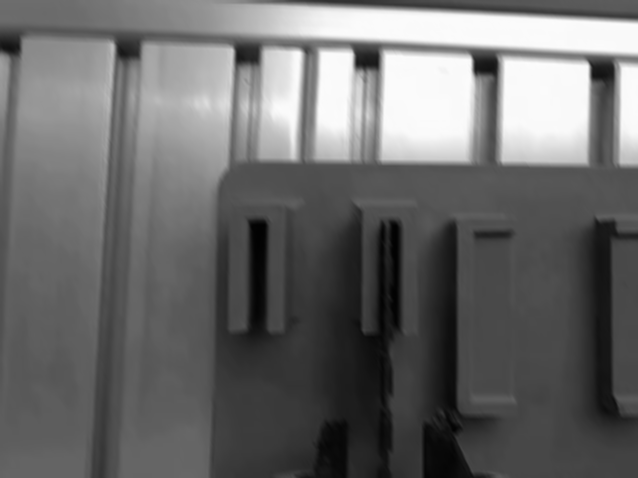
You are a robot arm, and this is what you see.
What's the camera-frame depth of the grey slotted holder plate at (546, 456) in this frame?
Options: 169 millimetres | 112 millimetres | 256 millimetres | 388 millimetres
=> 169 millimetres
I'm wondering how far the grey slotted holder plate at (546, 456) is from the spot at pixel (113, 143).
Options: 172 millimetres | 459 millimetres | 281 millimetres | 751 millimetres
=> 172 millimetres
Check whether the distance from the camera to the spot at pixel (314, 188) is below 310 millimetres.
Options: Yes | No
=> Yes
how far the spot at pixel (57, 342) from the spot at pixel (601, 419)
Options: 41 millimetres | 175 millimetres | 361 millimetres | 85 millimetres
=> 175 millimetres
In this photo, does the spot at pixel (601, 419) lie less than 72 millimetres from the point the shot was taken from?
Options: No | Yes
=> No
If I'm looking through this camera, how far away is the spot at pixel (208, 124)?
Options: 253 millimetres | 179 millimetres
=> 179 millimetres
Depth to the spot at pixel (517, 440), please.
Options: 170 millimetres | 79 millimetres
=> 170 millimetres
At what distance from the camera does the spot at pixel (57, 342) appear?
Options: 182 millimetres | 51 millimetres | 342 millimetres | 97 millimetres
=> 182 millimetres
